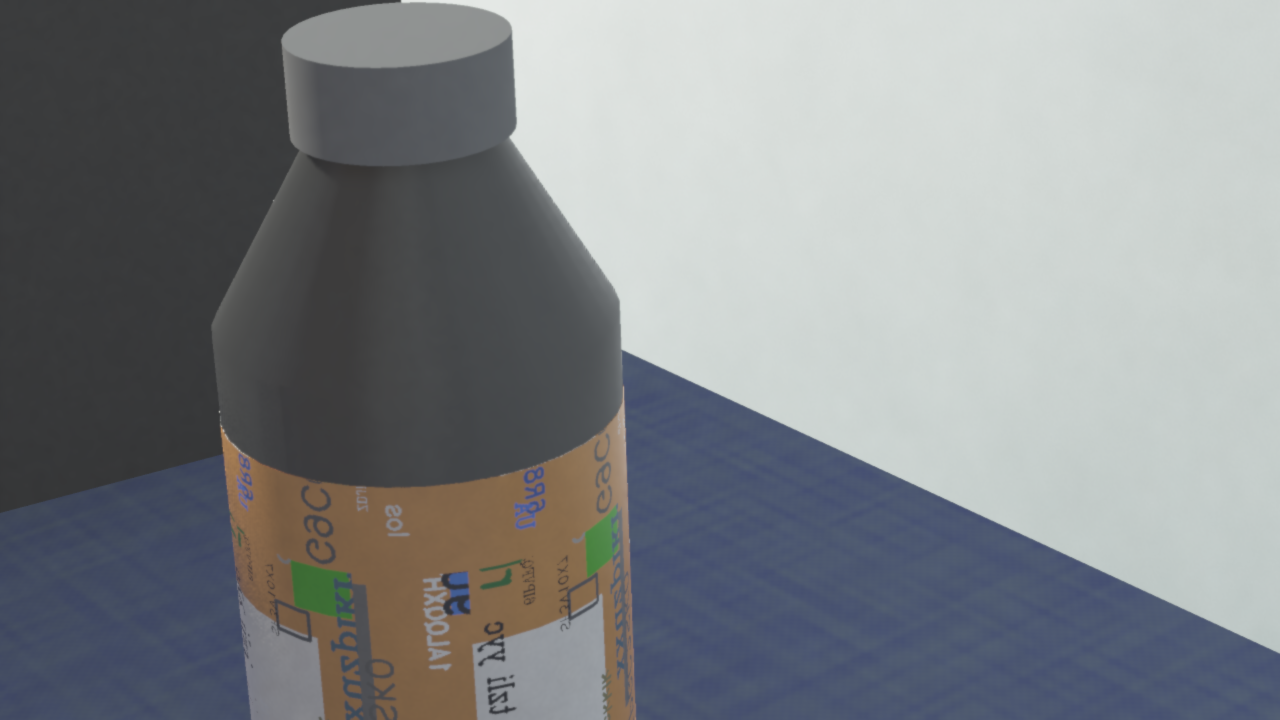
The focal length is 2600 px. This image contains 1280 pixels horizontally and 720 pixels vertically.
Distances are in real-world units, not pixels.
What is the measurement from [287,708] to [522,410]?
0.057 m

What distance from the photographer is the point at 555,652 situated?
35.1cm

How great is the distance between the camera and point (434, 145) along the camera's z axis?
1.083 feet

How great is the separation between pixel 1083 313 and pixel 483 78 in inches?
17.10

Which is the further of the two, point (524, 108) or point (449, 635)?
point (524, 108)

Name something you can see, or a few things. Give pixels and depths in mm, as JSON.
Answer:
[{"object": "bottle", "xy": [422, 399], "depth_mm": 329}]

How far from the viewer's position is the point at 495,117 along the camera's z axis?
0.335 meters

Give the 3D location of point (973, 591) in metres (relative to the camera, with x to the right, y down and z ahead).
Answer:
(0.059, 0.041, 0.463)

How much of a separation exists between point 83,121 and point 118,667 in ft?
0.347

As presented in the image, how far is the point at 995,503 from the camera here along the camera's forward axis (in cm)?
79.1

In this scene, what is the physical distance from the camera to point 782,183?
32.64 inches

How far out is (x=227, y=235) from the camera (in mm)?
509

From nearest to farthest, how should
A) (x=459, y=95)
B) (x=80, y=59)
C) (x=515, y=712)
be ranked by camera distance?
(x=459, y=95) < (x=515, y=712) < (x=80, y=59)

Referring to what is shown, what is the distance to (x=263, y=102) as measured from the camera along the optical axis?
1.652 ft

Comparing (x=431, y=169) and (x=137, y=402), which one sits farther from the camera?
(x=137, y=402)

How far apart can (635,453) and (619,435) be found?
164 mm

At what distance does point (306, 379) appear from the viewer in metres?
0.332

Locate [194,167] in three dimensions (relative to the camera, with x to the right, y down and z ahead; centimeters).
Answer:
(-8.6, -3.7, 50.1)
